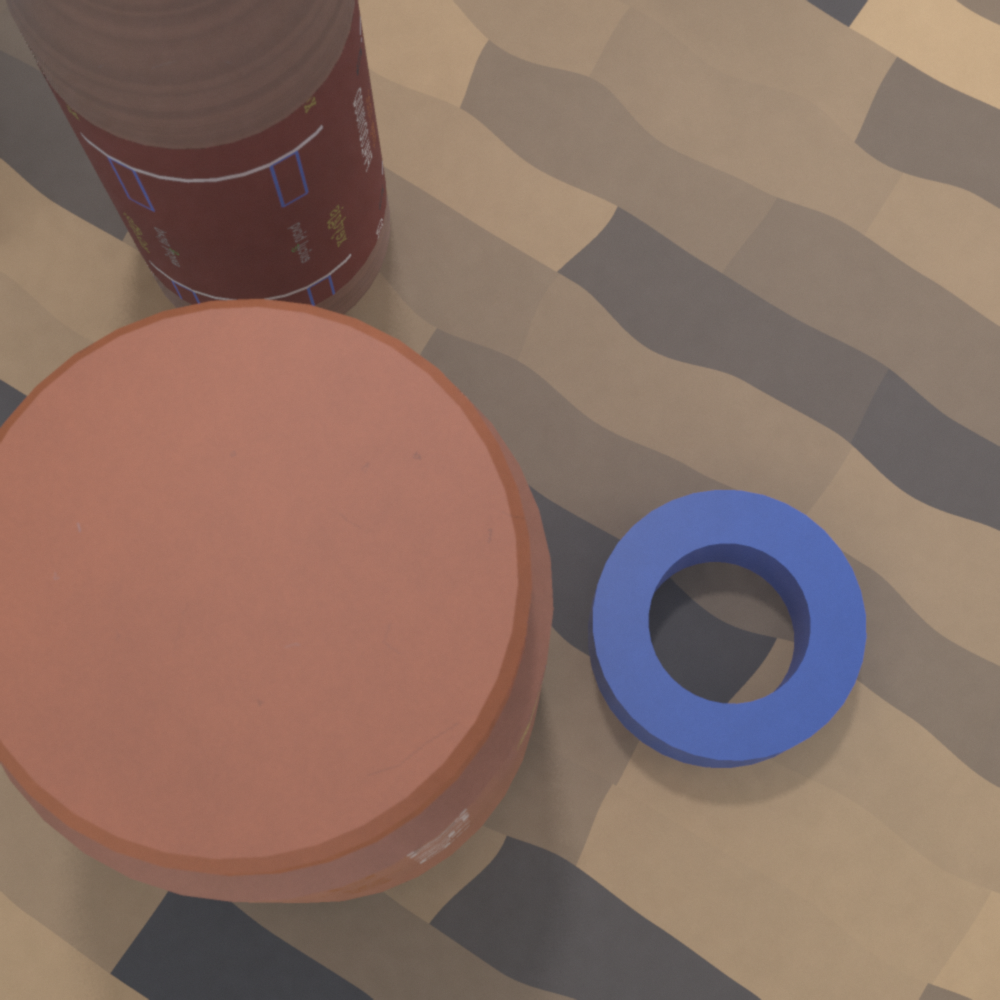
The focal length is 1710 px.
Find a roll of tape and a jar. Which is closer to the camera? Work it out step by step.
Roll of tape: pixel (762, 551), depth ≈ 34.0 cm
Jar: pixel (265, 605), depth ≈ 23.8 cm
Comparison: 23.8 < 34.0
Closer to the camera: jar
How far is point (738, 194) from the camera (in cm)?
37.7
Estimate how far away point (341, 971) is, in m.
0.339
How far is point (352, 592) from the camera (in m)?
0.238
